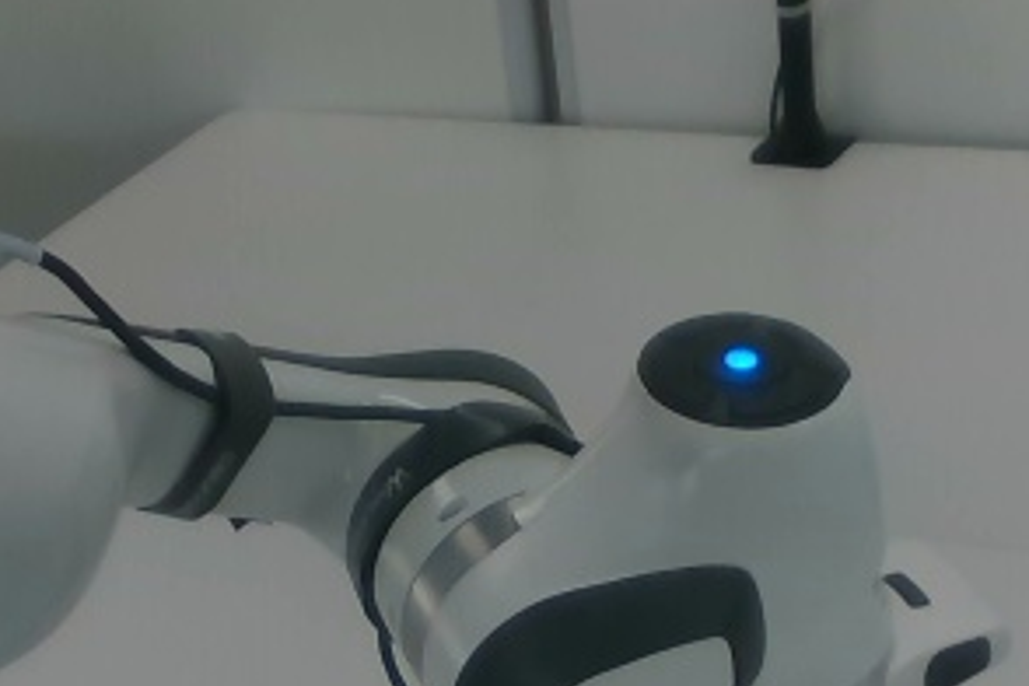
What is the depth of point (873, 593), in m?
0.759
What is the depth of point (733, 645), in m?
0.710
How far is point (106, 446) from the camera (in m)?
0.604
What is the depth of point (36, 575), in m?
0.580
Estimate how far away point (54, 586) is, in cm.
58.9
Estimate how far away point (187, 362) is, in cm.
70.5
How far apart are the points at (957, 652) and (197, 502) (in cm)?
29.0
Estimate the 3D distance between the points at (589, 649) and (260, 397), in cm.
14.4
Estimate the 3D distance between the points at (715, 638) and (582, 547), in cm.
5.4
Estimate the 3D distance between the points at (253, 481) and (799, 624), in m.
0.197
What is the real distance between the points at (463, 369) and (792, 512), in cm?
14.5
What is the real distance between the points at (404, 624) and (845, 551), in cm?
15.3
